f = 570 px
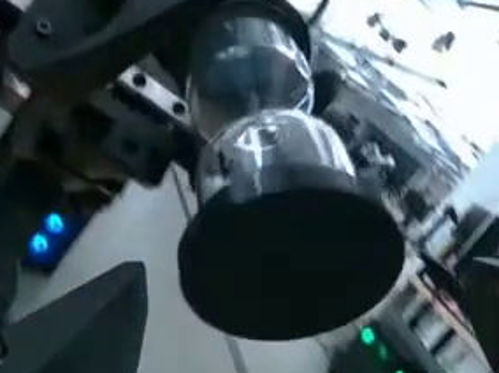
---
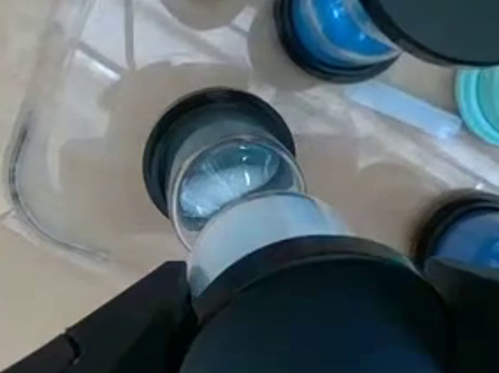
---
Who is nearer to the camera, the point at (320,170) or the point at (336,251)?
It looks like the point at (336,251) is nearer.
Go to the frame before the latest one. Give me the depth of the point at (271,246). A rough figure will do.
Approximately 11 cm.
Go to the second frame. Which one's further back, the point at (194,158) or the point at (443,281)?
That's the point at (194,158).
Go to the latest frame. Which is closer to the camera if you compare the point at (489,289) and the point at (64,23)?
The point at (489,289) is the nearer one.
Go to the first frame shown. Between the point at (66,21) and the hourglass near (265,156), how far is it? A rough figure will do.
Roughly 12 cm in a straight line.
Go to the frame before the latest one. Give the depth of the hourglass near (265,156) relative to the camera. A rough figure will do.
Depth: 11 cm.
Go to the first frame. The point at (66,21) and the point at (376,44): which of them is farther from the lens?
That would be the point at (376,44).
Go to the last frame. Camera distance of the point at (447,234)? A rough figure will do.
The point at (447,234) sits about 20 cm away.
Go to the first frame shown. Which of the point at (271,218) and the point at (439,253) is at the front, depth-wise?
The closer one is the point at (271,218).
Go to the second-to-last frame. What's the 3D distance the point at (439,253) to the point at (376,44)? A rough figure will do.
About 200 cm.
